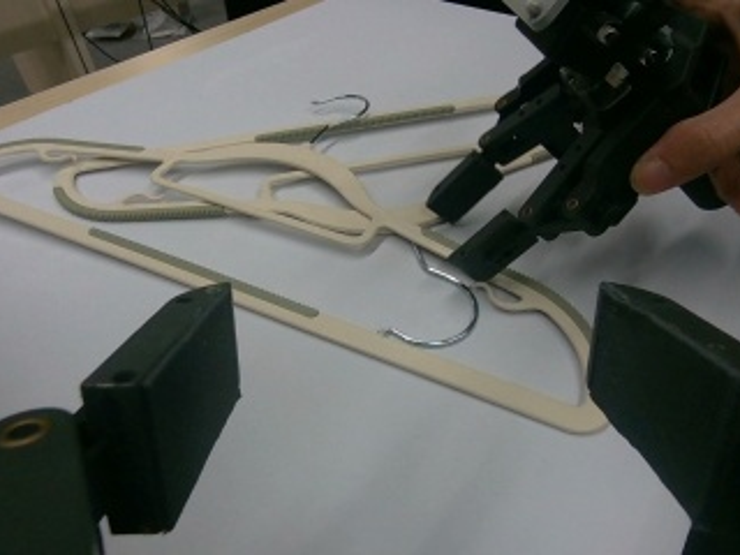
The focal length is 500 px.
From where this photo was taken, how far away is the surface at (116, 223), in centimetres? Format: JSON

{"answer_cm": 30.7}

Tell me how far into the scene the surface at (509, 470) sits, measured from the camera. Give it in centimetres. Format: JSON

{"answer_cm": 19.3}

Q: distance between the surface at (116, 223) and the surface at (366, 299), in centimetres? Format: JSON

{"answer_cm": 16.7}

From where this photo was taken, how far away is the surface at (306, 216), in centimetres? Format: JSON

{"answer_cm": 30.0}

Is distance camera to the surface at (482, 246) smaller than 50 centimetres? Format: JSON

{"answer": true}

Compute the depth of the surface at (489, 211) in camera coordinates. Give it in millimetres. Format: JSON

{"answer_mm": 306}

